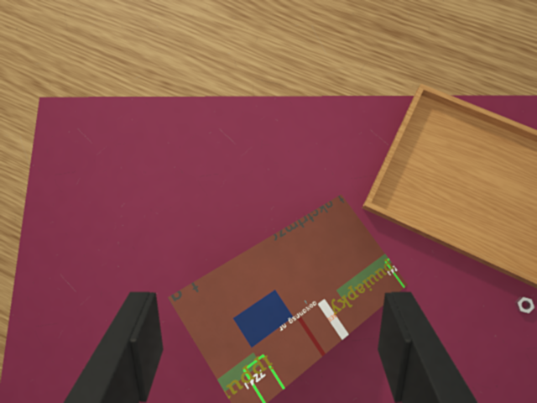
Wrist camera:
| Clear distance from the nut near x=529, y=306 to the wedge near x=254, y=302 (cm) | 9.9 centimetres |
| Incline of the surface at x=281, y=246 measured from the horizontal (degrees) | 28° |
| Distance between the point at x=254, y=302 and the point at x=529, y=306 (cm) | 25.8 centimetres |
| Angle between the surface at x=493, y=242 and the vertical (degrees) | 90° |
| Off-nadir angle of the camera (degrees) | 11° |
